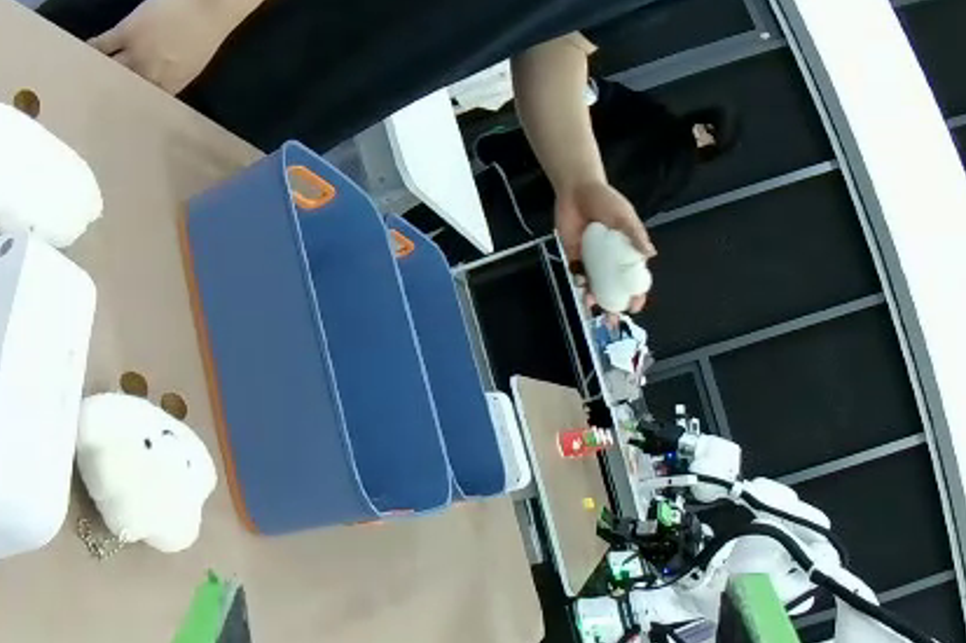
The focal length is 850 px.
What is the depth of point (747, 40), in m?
4.707
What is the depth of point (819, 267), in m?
4.681
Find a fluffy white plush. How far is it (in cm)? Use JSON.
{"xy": [17, 174], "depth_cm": 37.8}
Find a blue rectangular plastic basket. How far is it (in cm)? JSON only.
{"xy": [328, 429], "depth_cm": 52.9}
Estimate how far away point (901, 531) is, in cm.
454.2
